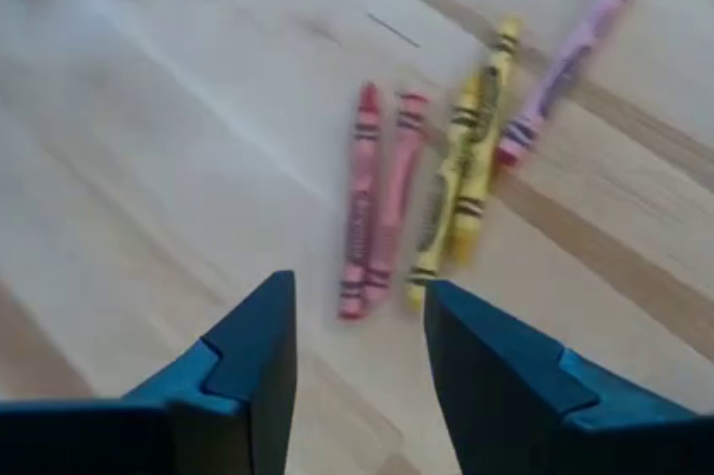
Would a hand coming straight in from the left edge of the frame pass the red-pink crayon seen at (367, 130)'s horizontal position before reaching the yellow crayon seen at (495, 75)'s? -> yes
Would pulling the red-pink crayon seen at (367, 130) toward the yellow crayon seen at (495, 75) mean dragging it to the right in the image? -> yes
